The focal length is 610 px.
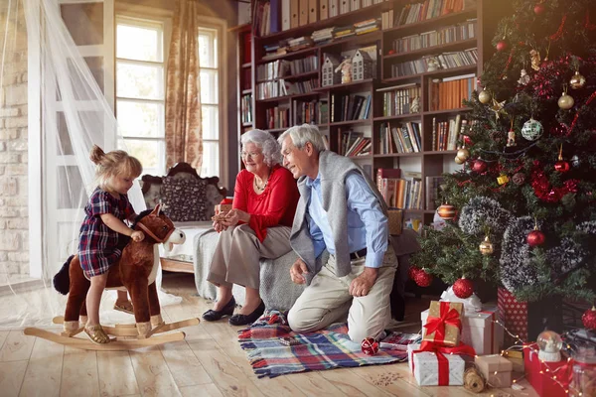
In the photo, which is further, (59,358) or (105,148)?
(105,148)

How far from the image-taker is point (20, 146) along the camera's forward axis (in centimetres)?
318

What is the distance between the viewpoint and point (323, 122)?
18.7ft

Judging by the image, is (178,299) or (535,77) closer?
(535,77)

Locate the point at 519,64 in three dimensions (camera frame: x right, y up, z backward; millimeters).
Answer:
(999, 608, -2754)

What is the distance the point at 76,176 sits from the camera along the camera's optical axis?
3.32 metres

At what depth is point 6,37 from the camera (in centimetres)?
315

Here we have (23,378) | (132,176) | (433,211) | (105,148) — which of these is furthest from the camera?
(433,211)

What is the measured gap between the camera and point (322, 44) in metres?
5.60

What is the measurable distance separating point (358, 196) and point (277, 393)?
1.03 meters

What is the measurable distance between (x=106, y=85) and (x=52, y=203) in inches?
30.1

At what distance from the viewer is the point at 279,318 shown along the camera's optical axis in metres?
3.11

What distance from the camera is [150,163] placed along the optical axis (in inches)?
249

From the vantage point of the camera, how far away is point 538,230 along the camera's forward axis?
2.47 m

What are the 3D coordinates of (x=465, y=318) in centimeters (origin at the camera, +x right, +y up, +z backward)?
(68, -49, -248)

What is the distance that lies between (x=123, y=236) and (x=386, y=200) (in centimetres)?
280

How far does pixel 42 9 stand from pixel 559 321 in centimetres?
298

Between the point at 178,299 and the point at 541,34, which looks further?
the point at 178,299

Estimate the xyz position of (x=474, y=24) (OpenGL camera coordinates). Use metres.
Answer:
(1.32, 1.30, -4.55)

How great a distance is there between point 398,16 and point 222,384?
3728 millimetres

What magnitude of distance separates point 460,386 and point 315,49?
4.03 metres

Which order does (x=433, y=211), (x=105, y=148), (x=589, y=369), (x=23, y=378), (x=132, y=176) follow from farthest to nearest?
(x=433, y=211), (x=105, y=148), (x=132, y=176), (x=23, y=378), (x=589, y=369)

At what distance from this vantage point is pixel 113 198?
2.74 metres
